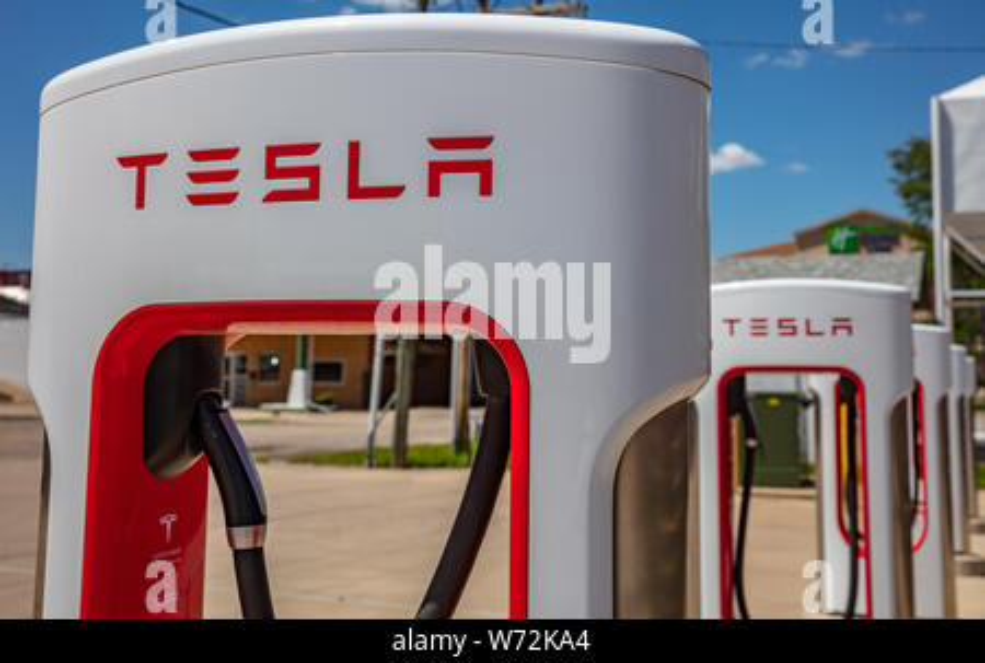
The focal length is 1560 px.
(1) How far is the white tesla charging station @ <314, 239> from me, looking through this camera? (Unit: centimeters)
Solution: It's 217.6 cm away.
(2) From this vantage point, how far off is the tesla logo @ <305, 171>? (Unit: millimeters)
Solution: Around 2180 mm.
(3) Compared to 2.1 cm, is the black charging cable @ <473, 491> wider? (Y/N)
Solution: Y
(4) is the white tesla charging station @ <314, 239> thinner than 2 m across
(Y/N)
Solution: Y
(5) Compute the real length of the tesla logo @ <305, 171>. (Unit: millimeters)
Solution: Roughly 515 mm at its longest.
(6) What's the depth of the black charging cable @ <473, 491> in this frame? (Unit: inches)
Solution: I'd estimate 90.6 in.
